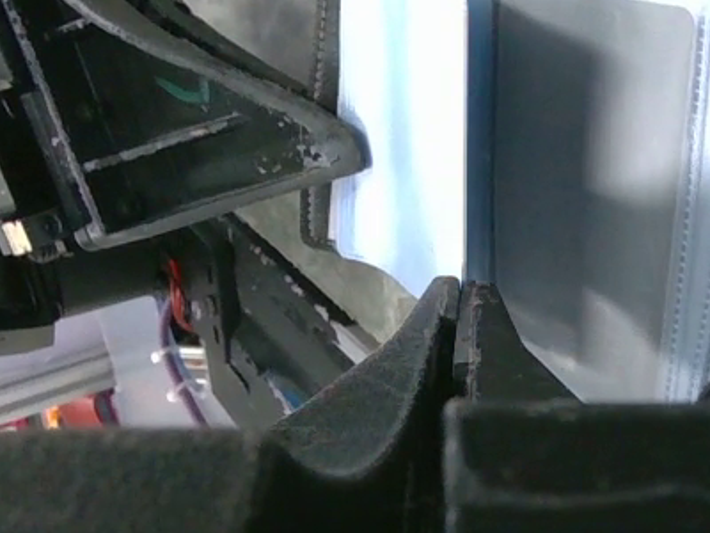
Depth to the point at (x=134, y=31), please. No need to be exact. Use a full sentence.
Measured from the camera, the point at (x=134, y=31) is 22 centimetres away.
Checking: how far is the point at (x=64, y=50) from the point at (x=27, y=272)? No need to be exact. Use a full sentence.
A straight line from the point at (x=64, y=50) to the point at (x=27, y=272) would be 21 centimetres long.
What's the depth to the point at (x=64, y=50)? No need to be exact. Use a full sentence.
In camera coordinates, the point at (x=64, y=50) has a depth of 23 centimetres.
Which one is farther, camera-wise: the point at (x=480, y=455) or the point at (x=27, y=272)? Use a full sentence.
Of the point at (x=480, y=455) and the point at (x=27, y=272), the camera is farther from the point at (x=27, y=272).
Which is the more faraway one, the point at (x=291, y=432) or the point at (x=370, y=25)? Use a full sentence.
In this photo, of the point at (x=291, y=432) and the point at (x=370, y=25), the more distant one is the point at (x=370, y=25).
